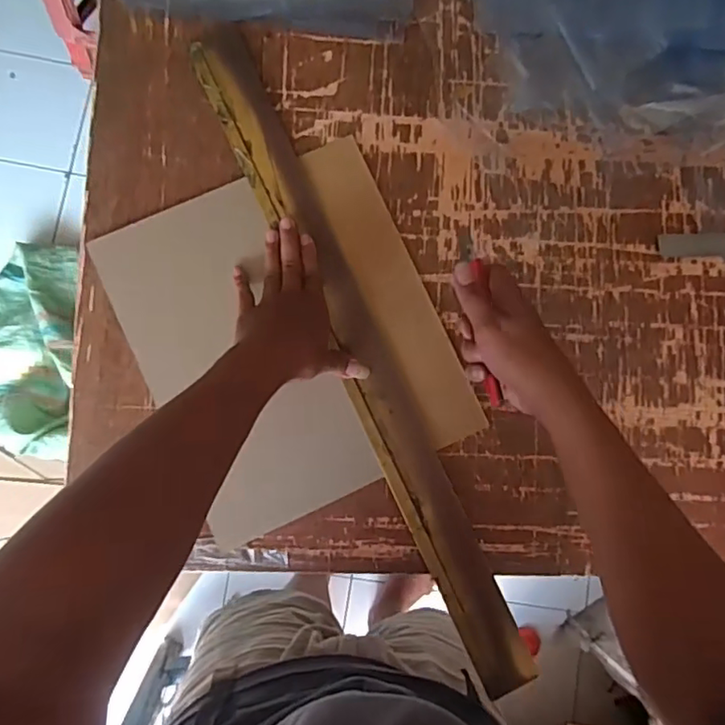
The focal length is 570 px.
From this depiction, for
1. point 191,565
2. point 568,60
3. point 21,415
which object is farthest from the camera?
point 21,415

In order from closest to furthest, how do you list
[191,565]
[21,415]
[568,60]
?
[191,565]
[568,60]
[21,415]

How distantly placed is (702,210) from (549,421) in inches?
14.20

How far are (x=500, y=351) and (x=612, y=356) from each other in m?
0.21

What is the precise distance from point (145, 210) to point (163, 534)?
0.39 meters

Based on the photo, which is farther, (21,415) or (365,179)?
(21,415)

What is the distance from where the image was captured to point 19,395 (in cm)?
140.5

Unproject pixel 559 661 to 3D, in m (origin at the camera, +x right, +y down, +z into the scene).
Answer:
(0.499, 0.756, 1.440)

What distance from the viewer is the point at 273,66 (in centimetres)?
61.7

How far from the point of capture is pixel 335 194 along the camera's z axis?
0.60 meters

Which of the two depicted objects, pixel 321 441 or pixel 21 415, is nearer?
pixel 321 441

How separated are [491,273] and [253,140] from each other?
29.0 cm

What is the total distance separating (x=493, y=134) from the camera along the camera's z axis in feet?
2.05

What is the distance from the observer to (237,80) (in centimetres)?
60.8

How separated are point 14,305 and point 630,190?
1.45 m

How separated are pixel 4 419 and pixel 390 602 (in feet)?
3.44

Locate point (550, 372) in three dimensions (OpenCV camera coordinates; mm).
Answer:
(143, 8, 434)

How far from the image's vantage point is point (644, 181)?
0.63 metres

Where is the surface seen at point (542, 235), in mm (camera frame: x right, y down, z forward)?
(196, -137, 618)

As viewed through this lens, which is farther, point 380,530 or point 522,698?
point 522,698

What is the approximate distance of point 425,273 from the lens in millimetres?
606

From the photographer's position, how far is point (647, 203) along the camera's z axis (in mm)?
627

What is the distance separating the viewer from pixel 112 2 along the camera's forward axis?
613 millimetres
